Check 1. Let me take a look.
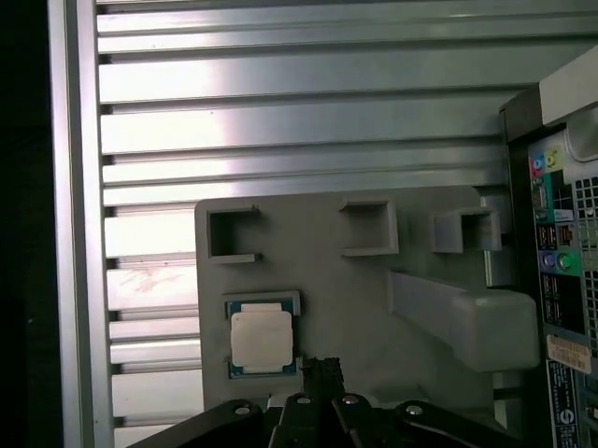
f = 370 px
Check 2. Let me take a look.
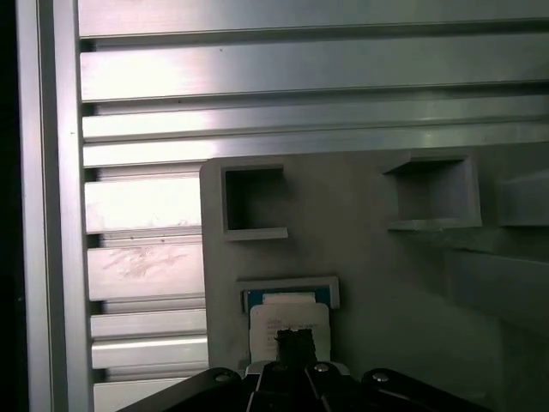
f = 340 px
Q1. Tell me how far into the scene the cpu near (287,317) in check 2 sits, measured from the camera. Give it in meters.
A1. 0.182 m

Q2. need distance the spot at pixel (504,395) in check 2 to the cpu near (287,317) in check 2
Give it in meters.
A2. 0.140 m

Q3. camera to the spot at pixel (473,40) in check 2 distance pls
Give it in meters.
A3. 0.212 m

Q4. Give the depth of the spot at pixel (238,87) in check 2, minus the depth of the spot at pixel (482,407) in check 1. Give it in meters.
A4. -0.070 m

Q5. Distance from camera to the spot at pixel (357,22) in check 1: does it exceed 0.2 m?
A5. yes

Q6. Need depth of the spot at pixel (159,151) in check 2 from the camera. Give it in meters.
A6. 0.206 m

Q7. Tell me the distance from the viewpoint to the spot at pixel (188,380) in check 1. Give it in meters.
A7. 0.278 m

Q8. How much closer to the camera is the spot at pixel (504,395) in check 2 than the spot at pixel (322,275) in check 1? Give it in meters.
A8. 0.079 m

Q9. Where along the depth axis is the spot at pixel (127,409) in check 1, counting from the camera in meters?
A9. 0.277 m

